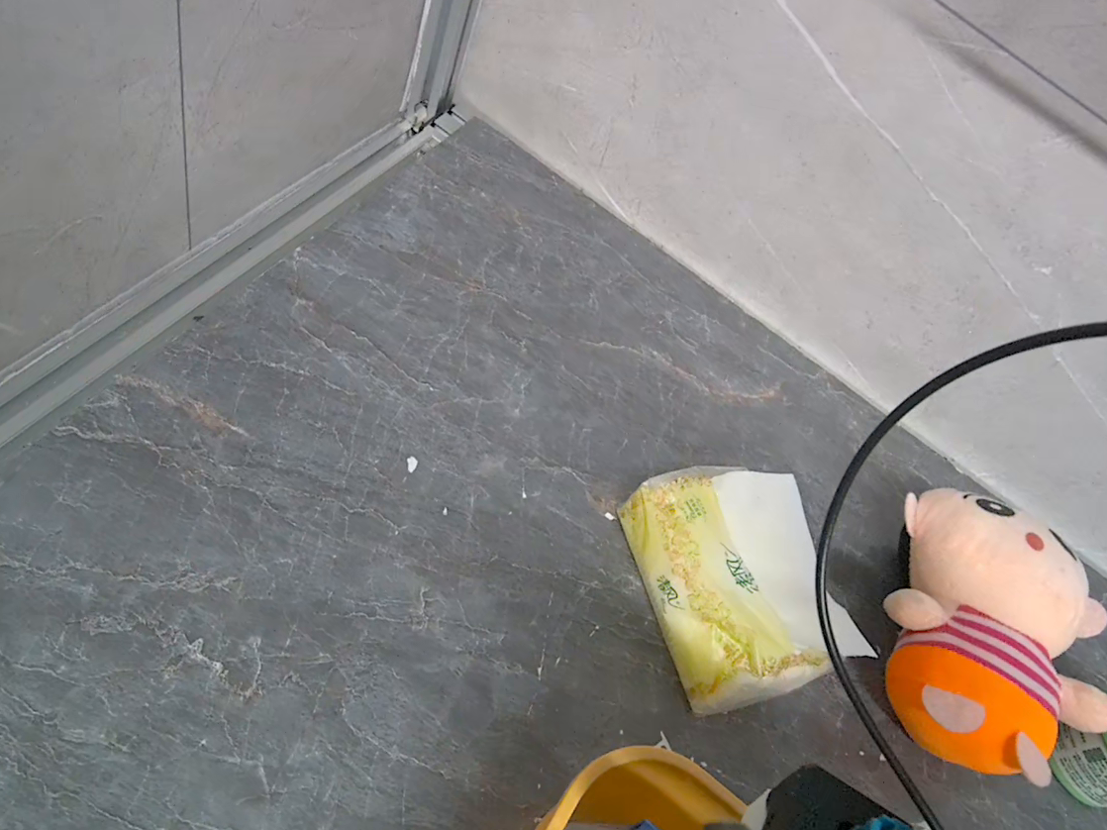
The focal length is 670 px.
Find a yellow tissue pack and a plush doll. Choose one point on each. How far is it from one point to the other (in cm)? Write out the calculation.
Yellow tissue pack: at (716, 530), depth ≈ 38.8 cm
Plush doll: at (993, 608), depth ≈ 40.4 cm
Difference in the image plane ≈ 17.9 cm
Depth difference = 40.4 - 38.8 = 1.6 cm
Distance = √(difference in the image plane² + depth difference²) = √(17.9² + 1.6²) = 18.0 cm
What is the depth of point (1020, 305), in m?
0.513
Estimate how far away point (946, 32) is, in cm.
44.1
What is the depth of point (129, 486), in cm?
33.3
